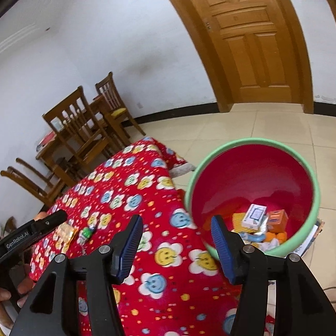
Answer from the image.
What's the as-the-crow-flies distance from the wrapper at column 64, row 234 to the spot at column 210, row 198? Use centimetres. Around 36 cm
Is the wrapper at column 64, row 234 or is the spot at column 259, row 62 the farther one from the camera? The spot at column 259, row 62
Is the camera closer to the spot at column 169, row 144 than to the spot at column 95, row 103? No
Distance of the spot at column 210, row 198 from the lens? Use centimetres. Around 35 cm
camera to the spot at column 141, row 104 distance pls
Use centimetres. Around 211 cm
Along the viewing direction, how far away is the spot at column 257, row 281? Use centimetres. Around 5 cm
Depth estimate for the spot at column 278, row 142, please. Use centimetres. Around 25 cm
Next, the distance between the spot at column 169, row 144 and the spot at column 278, row 142. Use centimetres. Around 135 cm
